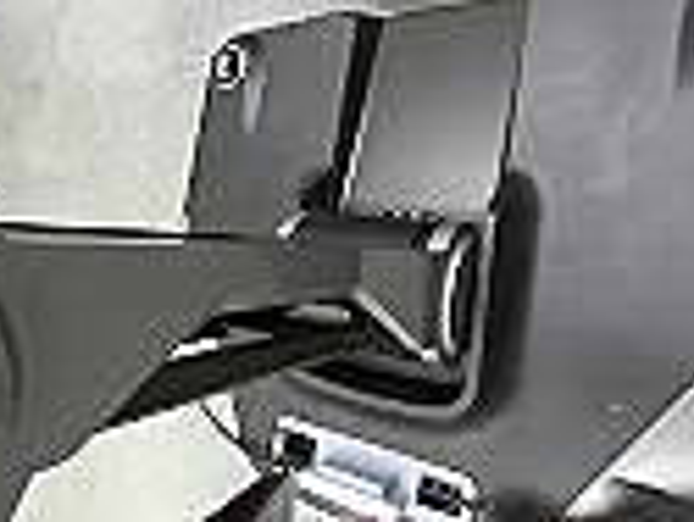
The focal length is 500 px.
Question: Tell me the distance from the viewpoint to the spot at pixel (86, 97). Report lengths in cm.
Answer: About 128 centimeters

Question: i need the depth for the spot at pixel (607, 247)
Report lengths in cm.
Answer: About 38 centimeters

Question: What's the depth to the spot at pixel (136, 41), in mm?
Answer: About 1172 millimeters

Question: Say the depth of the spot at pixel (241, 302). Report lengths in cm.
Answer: About 23 centimeters

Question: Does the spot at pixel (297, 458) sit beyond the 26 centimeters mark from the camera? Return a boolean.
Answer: True

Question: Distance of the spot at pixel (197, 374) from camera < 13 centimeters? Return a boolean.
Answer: False

